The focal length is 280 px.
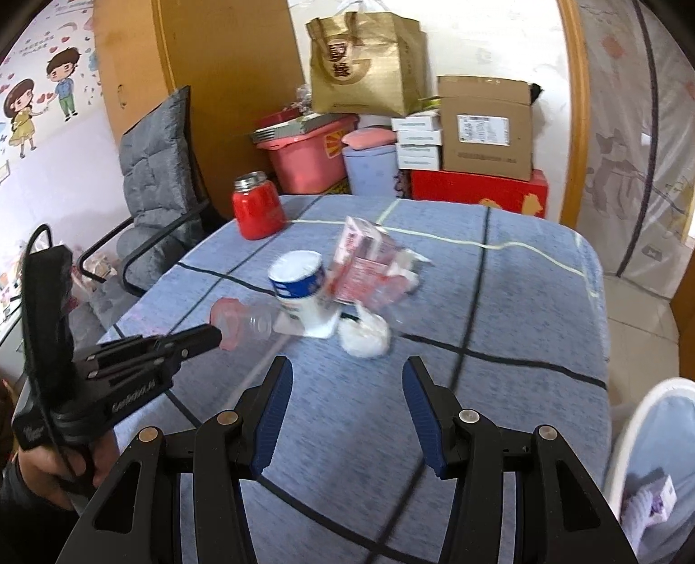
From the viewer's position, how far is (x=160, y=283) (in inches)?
15.65

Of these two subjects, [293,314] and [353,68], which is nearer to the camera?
[293,314]

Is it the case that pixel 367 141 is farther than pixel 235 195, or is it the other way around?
pixel 367 141

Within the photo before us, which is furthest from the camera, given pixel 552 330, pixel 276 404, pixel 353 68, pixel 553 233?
pixel 353 68

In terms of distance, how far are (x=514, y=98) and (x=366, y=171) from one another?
47.4 centimetres

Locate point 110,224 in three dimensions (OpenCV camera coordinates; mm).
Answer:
(-1194, -311, 1004)

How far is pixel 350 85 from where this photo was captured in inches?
23.63

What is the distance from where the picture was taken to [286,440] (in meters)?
0.174

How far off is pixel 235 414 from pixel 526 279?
0.959 feet

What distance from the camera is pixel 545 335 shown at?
0.646 ft

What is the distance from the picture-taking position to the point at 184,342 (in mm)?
172

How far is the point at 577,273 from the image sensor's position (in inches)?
10.01

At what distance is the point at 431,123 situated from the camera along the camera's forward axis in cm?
60.3

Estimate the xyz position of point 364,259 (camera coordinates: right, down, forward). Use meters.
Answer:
(0.015, -0.019, 0.240)

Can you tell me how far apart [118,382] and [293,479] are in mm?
127

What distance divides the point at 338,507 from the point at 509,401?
0.138m

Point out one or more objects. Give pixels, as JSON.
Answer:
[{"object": "bin", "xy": [655, 442]}]

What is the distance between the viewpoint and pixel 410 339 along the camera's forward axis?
0.230 m
